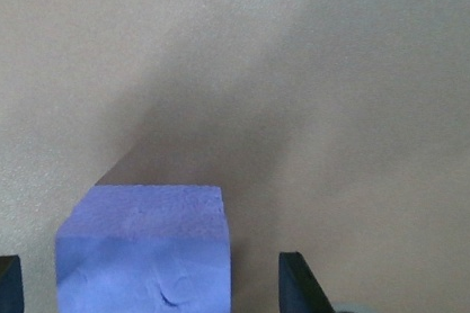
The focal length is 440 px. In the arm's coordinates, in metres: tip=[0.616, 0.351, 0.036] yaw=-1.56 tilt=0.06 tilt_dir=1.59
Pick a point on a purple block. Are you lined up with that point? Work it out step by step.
Purple block: pixel (143, 286)
Going straight down, the gripper lands at: (151, 259)
Offset right in the picture ≈ -0.001 m
Offset up in the picture ≈ -0.003 m
Picture right, in the arm's axes = (cos(yaw), sin(yaw)) = (cos(-1.56), sin(-1.56)) = (0.011, -1.000)
Picture up, in the arm's axes = (-sin(yaw), cos(yaw)) = (1.000, 0.011)
Move = offset right × picture right + offset up × picture up = -0.001 × (0.011, -1.000) + (-0.003) × (1.000, 0.011) = (-0.003, 0.001) m
Goal = tip + move = (0.616, 0.351) + (-0.003, 0.001) = (0.613, 0.352) m
Distance to move = √((-0.003)² + 0.001²) = 0.003 m
Lined up (within 0.02 m)? 0.003 < 0.02, so yes
